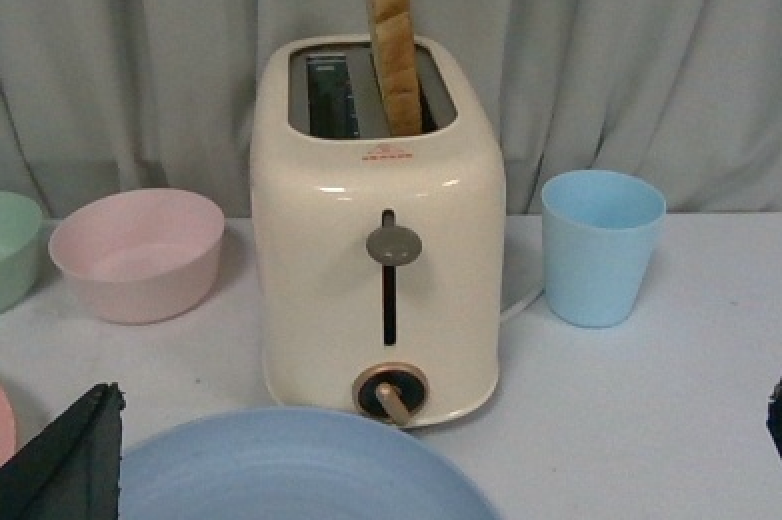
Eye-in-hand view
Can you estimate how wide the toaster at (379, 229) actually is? 0.120 m
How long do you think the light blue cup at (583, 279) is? 0.103 m
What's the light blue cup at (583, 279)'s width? 0.064 m
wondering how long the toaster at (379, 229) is 0.178 m
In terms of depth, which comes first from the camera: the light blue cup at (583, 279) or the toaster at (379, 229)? the toaster
